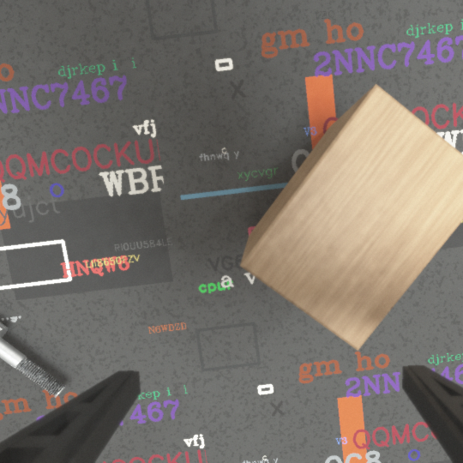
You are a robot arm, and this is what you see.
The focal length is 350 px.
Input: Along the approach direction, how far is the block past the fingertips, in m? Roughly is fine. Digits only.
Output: 0.03
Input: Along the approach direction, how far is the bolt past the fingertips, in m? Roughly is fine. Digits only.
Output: 0.10
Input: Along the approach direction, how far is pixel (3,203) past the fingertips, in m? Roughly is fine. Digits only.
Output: 0.11
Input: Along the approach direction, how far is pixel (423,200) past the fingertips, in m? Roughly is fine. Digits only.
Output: 0.03
